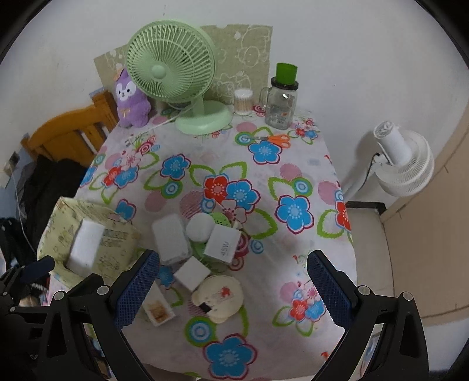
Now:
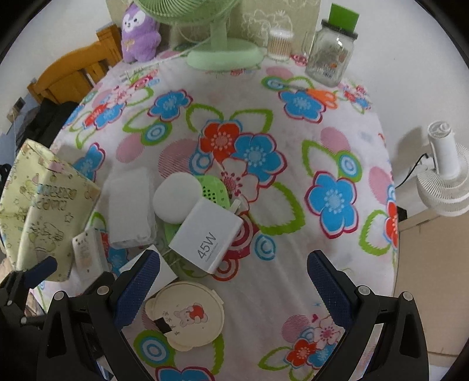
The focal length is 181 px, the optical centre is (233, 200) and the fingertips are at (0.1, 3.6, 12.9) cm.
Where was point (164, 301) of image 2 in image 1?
[204, 290]
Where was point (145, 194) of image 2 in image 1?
[180, 229]
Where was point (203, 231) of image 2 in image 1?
[221, 242]
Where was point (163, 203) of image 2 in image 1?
[193, 232]
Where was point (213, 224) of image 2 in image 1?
[226, 237]
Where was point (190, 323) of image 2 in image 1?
[223, 300]
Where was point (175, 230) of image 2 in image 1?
[202, 247]
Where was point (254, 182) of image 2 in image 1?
[242, 211]
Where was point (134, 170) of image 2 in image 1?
[168, 216]
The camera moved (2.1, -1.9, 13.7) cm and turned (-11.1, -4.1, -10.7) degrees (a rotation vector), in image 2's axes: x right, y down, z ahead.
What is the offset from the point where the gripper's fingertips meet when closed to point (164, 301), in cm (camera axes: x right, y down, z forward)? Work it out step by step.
Match in image 1: (204, 290)
Lens distortion: too large to triangulate
Depth by eye ≈ 15.2 cm
Right of the camera ≈ -7.0 cm
Down from the camera ≈ 10.2 cm
From the fingertips = (right, down, depth) − fingertips = (-7.0, 10.2, 15.2) − (0.1, 3.6, 12.9) = (-7.1, 6.6, 2.3) cm
Between the fingers? no
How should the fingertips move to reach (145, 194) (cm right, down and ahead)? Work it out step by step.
Match in image 1: (180, 229)
Lens distortion: too large to triangulate
Depth by eye ≈ 17.3 cm
Right of the camera ≈ -9.1 cm
Down from the camera ≈ -0.6 cm
From the fingertips = (right, down, depth) − fingertips = (-9.1, -0.6, 17.3) − (0.1, 3.6, 12.9) = (-9.2, -4.2, 4.4) cm
Between the fingers? no
